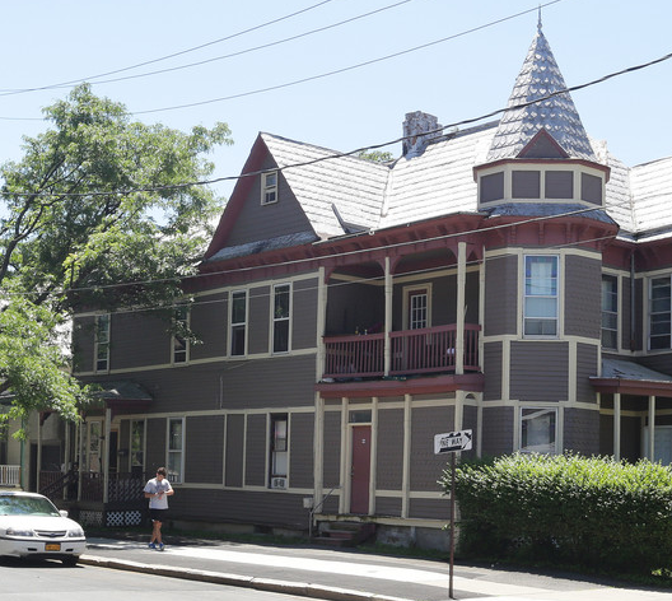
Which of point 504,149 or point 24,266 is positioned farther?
point 24,266

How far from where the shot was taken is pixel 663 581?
66.8ft

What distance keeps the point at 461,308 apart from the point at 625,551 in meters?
6.95

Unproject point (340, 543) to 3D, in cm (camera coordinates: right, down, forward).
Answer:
(11, 578, 2822)

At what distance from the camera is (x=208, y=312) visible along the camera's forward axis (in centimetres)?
3442

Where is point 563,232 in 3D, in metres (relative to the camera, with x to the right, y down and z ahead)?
(5.10, -1.53, 26.39)

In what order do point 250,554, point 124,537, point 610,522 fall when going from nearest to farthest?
point 610,522 < point 250,554 < point 124,537

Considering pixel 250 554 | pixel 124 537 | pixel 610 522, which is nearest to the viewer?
pixel 610 522

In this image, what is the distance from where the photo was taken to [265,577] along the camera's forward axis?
67.7ft

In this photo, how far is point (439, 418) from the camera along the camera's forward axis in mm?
26824

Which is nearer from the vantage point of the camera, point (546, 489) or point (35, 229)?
point (546, 489)

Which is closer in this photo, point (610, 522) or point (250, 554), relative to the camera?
point (610, 522)

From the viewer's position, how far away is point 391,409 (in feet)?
92.2

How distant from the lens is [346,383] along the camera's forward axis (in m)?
28.7

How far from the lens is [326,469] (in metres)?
29.8

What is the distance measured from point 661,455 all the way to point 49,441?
68.4 feet

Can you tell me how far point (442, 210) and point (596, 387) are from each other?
6.21m

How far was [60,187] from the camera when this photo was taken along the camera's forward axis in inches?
1295

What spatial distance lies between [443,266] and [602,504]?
9.24m

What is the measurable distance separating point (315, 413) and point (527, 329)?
6408 mm

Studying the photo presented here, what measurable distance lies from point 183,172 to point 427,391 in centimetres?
1083

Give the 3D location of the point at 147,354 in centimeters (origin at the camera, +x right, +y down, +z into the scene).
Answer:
(-585, 168, 3697)

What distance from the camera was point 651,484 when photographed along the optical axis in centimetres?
2044
